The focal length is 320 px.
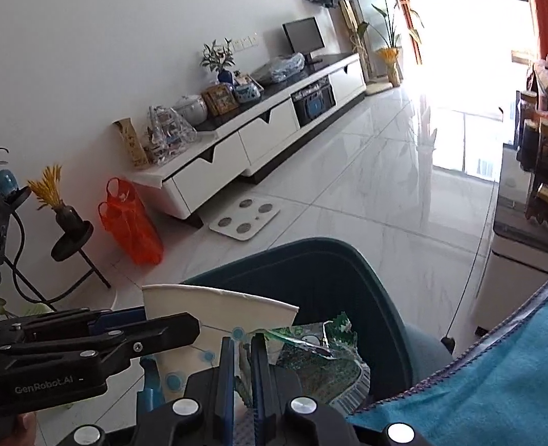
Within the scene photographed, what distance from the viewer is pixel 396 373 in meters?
0.186

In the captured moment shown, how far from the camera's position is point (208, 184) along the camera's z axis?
1502 millimetres

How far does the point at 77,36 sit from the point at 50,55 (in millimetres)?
166

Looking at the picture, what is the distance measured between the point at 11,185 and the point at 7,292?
1.820ft

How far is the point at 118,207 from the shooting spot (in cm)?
124.6

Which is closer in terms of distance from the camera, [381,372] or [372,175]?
[381,372]

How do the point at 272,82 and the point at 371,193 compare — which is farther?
the point at 272,82

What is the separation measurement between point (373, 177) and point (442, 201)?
37.9 centimetres

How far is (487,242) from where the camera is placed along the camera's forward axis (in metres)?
1.029

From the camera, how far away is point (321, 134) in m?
2.040

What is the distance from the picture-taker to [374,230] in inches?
47.95

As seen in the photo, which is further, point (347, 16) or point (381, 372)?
point (347, 16)

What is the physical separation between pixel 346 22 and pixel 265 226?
7.238ft

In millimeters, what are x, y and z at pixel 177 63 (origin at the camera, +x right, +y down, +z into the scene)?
(-503, -912, 1551)

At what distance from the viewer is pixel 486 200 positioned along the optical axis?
1215 millimetres

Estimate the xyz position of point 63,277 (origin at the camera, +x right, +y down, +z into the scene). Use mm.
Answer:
(-1031, 236, 1283)

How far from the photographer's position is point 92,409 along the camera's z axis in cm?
85.0

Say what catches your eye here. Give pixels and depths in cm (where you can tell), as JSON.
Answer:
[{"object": "green foil wrapper", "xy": [319, 355], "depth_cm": 12.8}, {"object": "low white TV cabinet", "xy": [262, 139], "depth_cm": 169.4}, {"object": "blue cloth", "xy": [545, 376]}]
